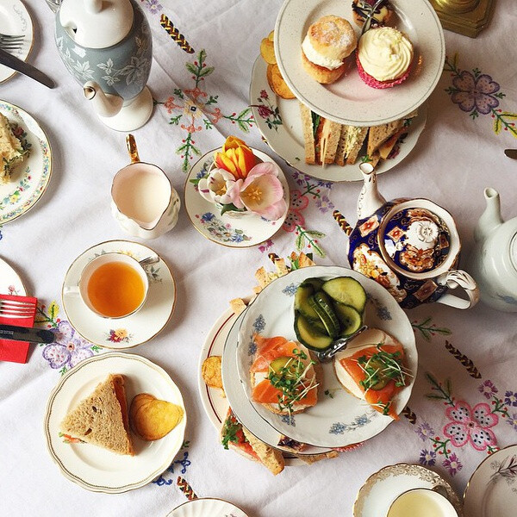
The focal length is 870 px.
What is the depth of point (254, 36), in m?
1.18
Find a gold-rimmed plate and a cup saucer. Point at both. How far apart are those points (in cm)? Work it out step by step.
Gold-rimmed plate: at (99, 458), depth ≈ 108.6 cm
Cup saucer: at (133, 321), depth ≈ 110.4 cm
Difference in the image plane ≈ 17.5 cm
Depth difference = 110.4 − 108.6 = 1.8 cm
Total distance = √(difference in the image plane² + depth difference²) = √(17.5² + 1.8²) = 17.6 cm
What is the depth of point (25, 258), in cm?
113.0
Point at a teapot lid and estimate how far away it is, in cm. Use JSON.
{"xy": [419, 239], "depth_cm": 97.5}
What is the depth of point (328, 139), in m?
1.07
